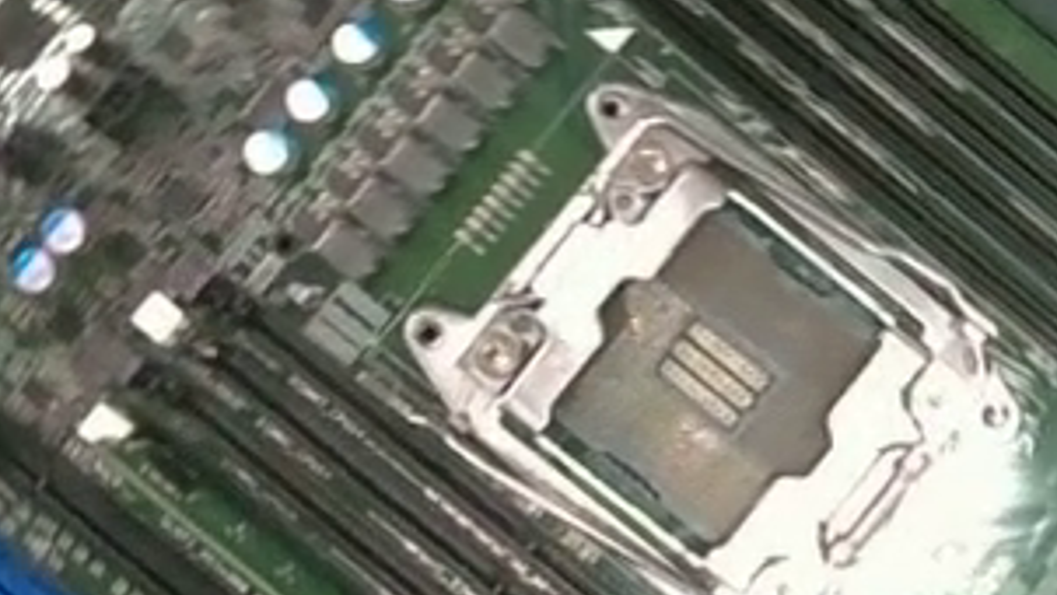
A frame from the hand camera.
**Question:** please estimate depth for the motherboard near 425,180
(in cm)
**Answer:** 26.1 cm

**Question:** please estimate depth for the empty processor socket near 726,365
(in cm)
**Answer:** 26.4 cm

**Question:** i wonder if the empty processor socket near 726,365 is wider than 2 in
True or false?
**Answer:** true

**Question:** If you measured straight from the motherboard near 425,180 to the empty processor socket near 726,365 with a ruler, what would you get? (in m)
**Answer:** 0.067 m

